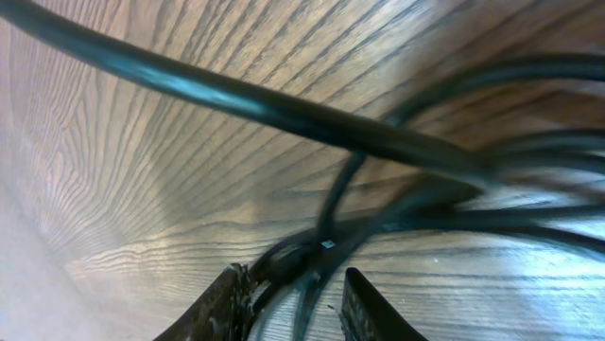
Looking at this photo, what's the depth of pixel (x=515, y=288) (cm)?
~9.9cm.
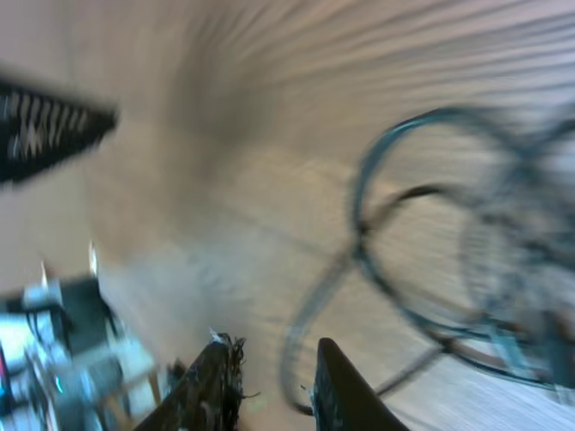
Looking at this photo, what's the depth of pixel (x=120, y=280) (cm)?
~76.3cm.
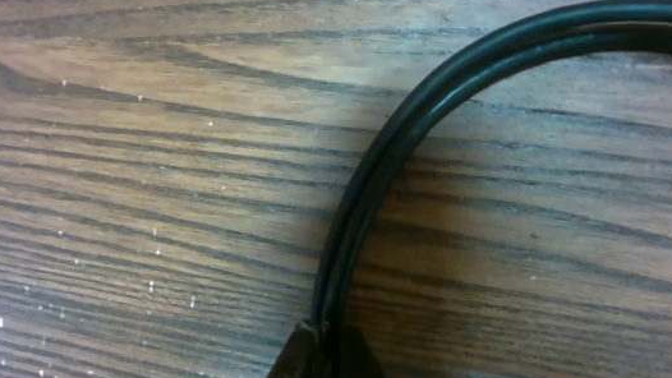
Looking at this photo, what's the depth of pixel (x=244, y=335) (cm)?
~10.8cm.
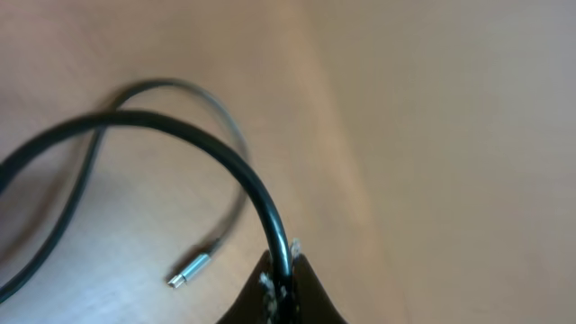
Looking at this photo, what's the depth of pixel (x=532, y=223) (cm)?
~37.2cm.
